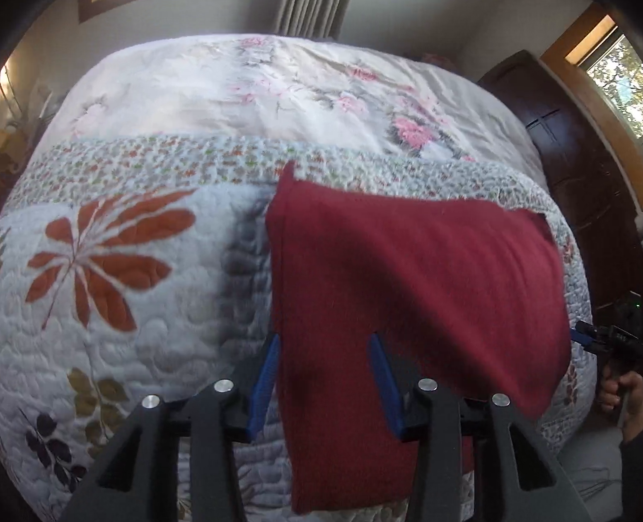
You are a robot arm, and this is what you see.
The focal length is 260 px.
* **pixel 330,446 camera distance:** 115 mm.
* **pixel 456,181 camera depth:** 395 mm.
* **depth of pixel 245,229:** 201 mm.
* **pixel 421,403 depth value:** 67 mm.
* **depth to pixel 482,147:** 654 mm.
